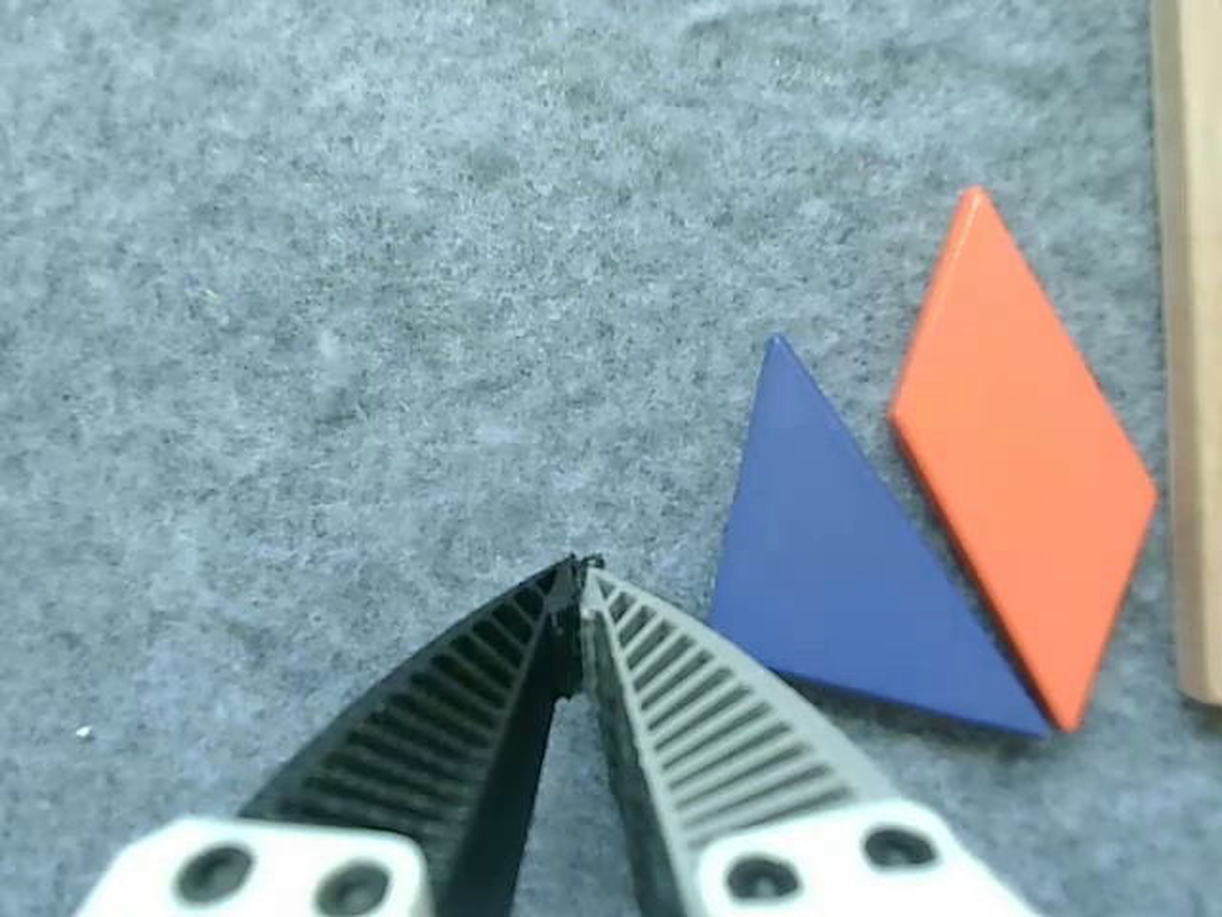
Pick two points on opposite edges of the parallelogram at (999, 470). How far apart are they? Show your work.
Physical size ≈ 2.6 cm
Opposite edges: (935, 507), (1112, 408)
Size in pixels = √((1112 - 935)² + (507 - 408)²) = 203 px
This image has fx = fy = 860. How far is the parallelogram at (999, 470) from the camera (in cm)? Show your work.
Depth = focal length × physical size / size in pixels = 860 × 2.6 / 203 = 11.0 cm
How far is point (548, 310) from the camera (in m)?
0.13
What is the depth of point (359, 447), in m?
0.14
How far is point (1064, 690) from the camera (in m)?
0.11
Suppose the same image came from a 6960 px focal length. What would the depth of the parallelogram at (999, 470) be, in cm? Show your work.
Depth = focal length × physical size / size in pixels = 6960 × 2.6 / 203 = 89.1 cm
